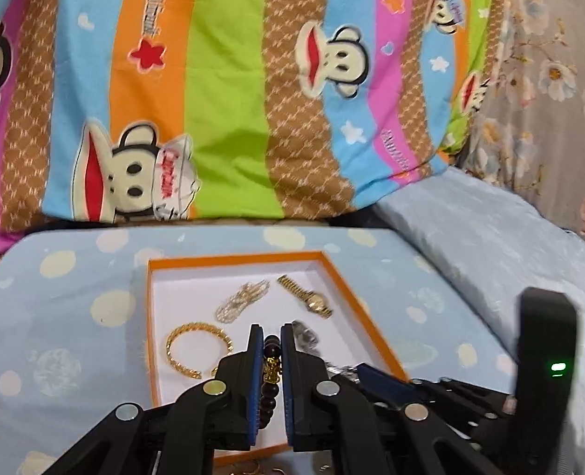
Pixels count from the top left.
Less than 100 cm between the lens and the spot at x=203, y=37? Yes
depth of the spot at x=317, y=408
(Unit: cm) The z-distance from the camera to the spot at x=317, y=408 is 7.2 cm.
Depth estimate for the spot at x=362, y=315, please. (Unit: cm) The camera is separated from the spot at x=362, y=315 by 28.2 cm.
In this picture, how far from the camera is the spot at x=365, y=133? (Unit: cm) The distance between the camera and the spot at x=365, y=133 comes out to 60.7 cm.
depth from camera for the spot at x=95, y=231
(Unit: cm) As far as I can tell, the spot at x=95, y=231 is 32.4 cm from the camera.
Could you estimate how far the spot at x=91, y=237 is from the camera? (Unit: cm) From the viewpoint of this photo, the spot at x=91, y=237 is 31.2 cm away.
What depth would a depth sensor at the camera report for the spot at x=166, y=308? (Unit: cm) The depth of the spot at x=166, y=308 is 25.7 cm.
